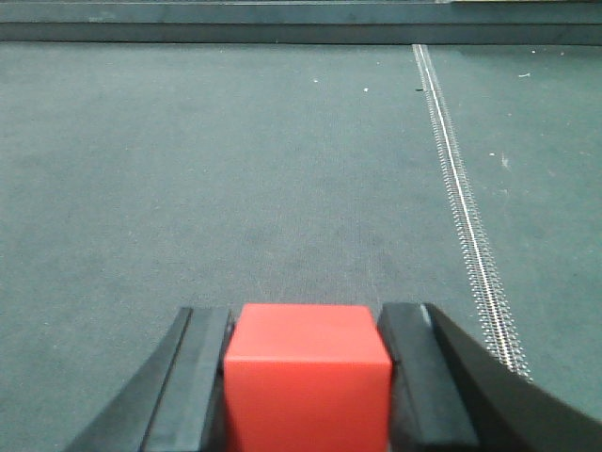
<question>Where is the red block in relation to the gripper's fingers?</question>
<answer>The red block is between the two black gripper fingers.</answer>
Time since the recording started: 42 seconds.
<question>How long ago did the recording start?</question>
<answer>The recording started 42 seconds ago.</answer>
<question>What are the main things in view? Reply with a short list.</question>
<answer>Red block, black gripper fingers, dark mat, pale stitched line</answer>
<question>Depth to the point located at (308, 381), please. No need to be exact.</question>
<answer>9 cm</answer>
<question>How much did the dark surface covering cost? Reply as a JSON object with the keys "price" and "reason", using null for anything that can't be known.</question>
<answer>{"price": null, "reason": "The photo can't show what it cost."}</answer>
